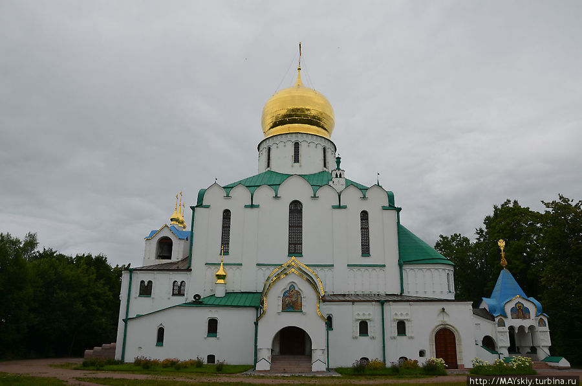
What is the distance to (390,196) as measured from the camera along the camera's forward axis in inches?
946

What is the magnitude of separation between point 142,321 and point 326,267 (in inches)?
388

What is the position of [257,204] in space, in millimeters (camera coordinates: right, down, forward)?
(-1928, 693, 23797)

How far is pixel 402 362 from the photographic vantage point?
61.0 feet

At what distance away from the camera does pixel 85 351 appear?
22.9 meters

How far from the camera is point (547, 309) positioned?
967 inches

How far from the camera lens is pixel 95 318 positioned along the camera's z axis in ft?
101

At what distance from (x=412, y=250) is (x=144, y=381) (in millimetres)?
15544

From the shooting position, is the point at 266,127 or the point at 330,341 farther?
the point at 266,127

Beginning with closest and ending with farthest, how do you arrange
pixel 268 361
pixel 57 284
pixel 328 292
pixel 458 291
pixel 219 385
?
pixel 219 385 → pixel 268 361 → pixel 328 292 → pixel 57 284 → pixel 458 291

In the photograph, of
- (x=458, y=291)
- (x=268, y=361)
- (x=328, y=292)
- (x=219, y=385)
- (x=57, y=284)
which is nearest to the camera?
(x=219, y=385)

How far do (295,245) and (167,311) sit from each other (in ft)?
25.0

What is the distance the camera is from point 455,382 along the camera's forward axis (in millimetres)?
14109

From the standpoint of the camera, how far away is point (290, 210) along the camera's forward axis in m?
24.1

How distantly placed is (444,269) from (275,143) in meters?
14.1

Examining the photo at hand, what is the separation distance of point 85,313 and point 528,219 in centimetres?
3388

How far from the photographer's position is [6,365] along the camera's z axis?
20.2 meters

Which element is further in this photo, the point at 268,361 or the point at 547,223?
the point at 547,223

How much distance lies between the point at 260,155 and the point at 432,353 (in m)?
17.7

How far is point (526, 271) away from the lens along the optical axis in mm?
30391

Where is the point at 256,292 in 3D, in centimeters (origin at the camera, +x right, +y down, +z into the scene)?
(-188, 539, 2231)

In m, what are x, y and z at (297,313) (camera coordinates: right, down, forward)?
(0.27, 5.35, 18.33)
